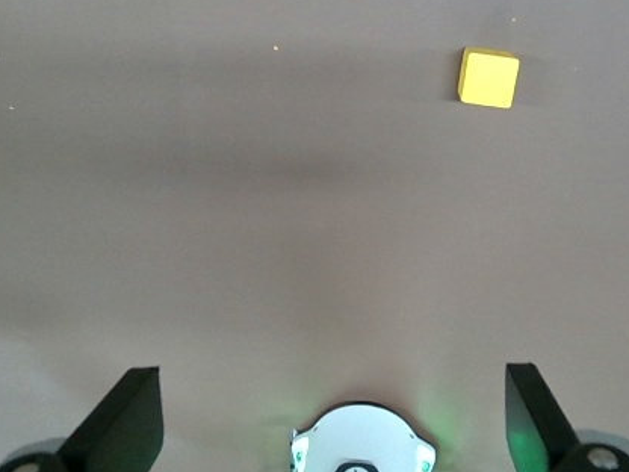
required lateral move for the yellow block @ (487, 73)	right
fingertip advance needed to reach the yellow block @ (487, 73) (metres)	0.411
